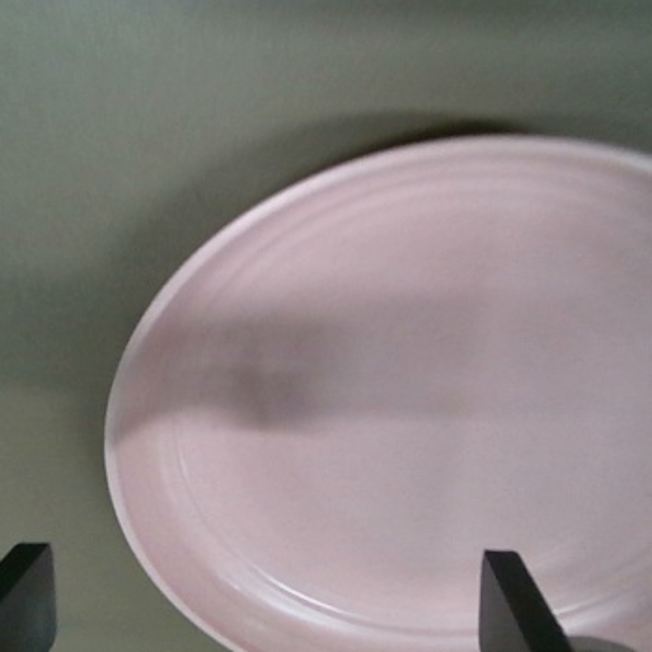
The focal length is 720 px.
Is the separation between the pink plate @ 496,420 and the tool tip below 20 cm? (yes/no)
yes
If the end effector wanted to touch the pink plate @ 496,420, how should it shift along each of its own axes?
6.3 cm right / 2.7 cm up / 5.0 cm forward
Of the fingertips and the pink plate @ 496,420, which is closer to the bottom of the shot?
the fingertips
